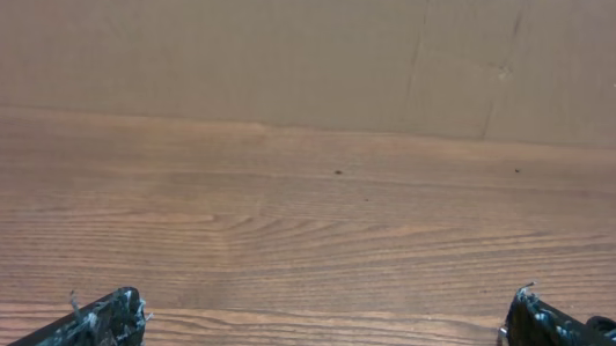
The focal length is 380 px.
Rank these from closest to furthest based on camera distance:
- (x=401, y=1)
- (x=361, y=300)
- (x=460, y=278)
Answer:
(x=361, y=300) < (x=460, y=278) < (x=401, y=1)

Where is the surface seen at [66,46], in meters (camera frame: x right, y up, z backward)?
(-0.352, 0.185, -0.572)

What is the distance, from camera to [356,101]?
0.600 metres

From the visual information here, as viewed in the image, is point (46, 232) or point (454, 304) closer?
point (454, 304)

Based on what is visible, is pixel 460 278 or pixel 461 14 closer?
pixel 460 278

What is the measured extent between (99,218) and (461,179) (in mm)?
432

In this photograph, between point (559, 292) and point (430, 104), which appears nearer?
point (559, 292)

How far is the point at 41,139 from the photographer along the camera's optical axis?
529 mm

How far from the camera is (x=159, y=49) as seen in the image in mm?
570

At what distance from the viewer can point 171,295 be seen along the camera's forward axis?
307 mm

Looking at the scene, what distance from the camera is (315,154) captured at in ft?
1.754

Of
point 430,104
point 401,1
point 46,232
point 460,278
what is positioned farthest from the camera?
point 430,104

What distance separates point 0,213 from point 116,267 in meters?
0.156

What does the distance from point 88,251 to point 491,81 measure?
582mm

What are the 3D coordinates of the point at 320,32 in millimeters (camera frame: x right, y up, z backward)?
(19, 205, -553)

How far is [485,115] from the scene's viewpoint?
1.991ft

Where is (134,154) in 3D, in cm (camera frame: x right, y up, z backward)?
(-22.5, 2.4, -50.5)

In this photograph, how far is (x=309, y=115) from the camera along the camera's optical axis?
61.4cm

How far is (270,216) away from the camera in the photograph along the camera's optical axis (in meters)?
0.404

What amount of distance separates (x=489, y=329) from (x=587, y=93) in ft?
1.641

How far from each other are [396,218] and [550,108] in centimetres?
38.9

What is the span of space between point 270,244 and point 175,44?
36.2cm

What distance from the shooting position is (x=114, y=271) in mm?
327
